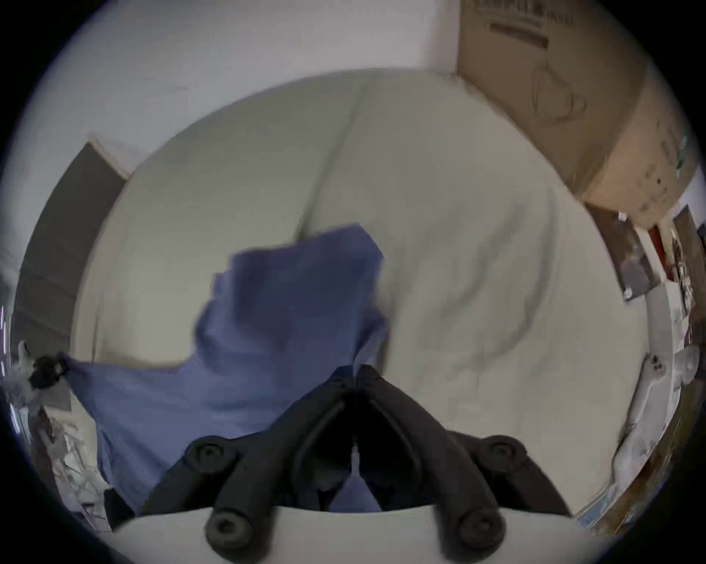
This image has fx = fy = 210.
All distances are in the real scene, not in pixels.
The direct distance between point column 519, row 163 and point column 510, row 411 works out to 31.1 cm.
Seen from the camera, point column 250, row 370 lies at a depth of 14.6 cm.
The camera is separated from point column 322, row 157 by 23.6 cm.
From the lens, point column 510, row 411 is about 11.6 cm away.
